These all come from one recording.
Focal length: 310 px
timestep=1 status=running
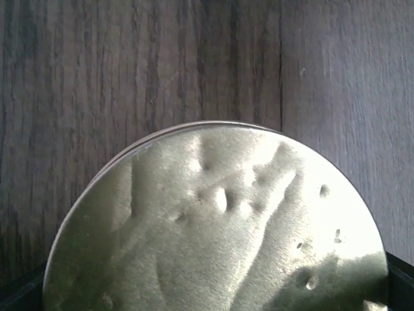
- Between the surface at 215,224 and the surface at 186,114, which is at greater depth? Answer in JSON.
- {"estimate": "surface at 186,114"}
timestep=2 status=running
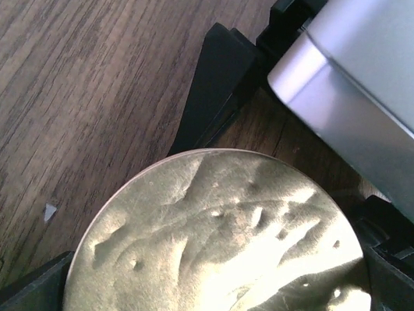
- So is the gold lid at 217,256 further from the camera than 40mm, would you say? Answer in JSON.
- {"estimate": true}
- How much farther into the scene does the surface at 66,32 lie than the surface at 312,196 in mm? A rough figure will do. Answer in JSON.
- {"estimate_mm": 82}
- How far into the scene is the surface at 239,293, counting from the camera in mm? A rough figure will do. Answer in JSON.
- {"estimate_mm": 79}
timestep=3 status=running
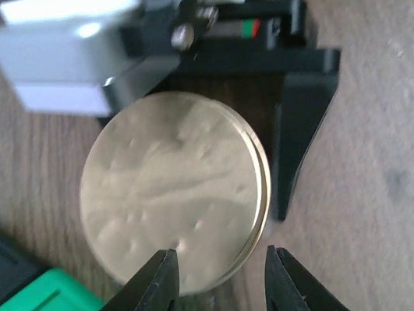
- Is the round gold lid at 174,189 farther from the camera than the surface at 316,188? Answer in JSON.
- {"estimate": false}
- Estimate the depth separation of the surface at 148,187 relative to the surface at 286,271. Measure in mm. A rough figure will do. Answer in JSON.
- {"estimate_mm": 56}
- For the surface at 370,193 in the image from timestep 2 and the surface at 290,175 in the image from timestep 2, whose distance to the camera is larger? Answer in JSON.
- {"estimate": "surface at 370,193 in the image from timestep 2"}
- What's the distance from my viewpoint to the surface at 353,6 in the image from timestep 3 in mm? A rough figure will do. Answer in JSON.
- {"estimate_mm": 180}
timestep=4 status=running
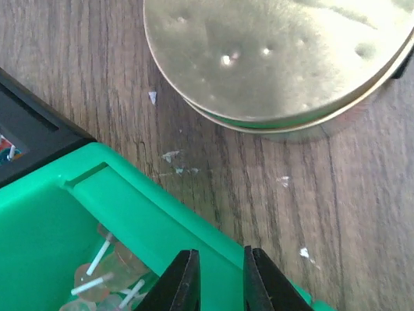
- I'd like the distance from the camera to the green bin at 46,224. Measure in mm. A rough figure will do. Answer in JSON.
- {"estimate_mm": 142}
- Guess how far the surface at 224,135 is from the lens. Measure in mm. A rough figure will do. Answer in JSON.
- {"estimate_mm": 159}
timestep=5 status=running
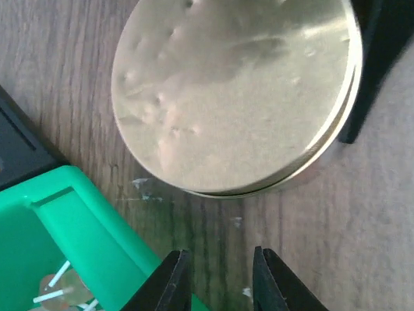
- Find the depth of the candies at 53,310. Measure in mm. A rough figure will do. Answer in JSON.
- {"estimate_mm": 182}
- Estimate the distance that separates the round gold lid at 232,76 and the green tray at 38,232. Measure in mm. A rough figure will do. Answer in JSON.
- {"estimate_mm": 136}
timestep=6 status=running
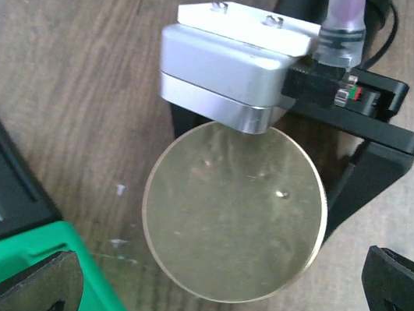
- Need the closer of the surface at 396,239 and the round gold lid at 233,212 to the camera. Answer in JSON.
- {"estimate": "round gold lid at 233,212"}
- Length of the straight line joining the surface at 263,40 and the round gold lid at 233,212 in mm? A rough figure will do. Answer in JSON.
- {"estimate_mm": 76}
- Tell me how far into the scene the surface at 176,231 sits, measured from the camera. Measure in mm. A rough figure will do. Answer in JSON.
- {"estimate_mm": 139}
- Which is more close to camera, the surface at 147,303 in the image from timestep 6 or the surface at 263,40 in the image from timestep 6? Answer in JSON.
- {"estimate": "surface at 263,40 in the image from timestep 6"}
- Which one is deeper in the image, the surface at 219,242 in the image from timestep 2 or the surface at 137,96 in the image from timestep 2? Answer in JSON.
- {"estimate": "surface at 137,96 in the image from timestep 2"}
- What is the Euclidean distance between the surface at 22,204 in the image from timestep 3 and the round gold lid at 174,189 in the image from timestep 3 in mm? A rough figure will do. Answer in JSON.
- {"estimate_mm": 178}
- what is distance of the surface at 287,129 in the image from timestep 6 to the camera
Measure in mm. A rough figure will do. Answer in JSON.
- {"estimate_mm": 211}
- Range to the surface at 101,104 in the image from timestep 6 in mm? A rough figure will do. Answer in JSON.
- {"estimate_mm": 246}
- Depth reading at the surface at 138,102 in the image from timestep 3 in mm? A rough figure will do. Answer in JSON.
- {"estimate_mm": 138}
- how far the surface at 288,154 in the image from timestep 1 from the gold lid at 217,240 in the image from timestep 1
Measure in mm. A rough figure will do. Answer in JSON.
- {"estimate_mm": 26}
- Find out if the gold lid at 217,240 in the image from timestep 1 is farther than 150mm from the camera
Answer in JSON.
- {"estimate": false}
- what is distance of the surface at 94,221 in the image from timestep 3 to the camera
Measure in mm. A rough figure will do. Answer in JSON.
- {"estimate_mm": 135}
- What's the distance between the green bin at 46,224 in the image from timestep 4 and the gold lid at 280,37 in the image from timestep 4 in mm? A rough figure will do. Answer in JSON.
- {"estimate_mm": 128}
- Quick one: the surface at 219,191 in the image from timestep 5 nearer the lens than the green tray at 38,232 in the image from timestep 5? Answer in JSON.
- {"estimate": true}
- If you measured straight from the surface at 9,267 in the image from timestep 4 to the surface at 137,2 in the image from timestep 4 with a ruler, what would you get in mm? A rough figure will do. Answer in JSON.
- {"estimate_mm": 160}
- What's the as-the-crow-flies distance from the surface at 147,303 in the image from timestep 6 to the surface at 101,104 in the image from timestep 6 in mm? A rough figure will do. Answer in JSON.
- {"estimate_mm": 152}
